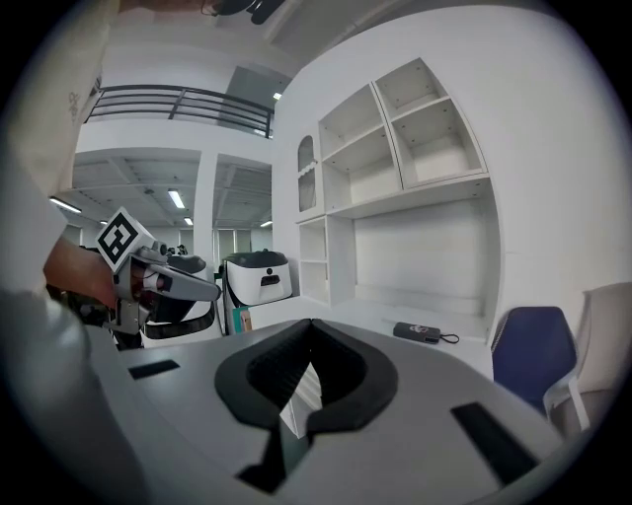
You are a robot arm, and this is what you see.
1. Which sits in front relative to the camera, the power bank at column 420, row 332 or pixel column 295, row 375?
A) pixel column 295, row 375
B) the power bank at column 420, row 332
A) pixel column 295, row 375
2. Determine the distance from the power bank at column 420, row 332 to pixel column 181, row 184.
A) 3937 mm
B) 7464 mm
A) 3937 mm
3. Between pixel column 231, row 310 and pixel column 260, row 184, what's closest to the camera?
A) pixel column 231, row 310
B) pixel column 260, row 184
A) pixel column 231, row 310
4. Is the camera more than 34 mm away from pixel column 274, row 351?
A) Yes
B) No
A) Yes
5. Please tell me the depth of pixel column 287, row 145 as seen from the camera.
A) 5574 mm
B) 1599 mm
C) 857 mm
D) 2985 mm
B) 1599 mm
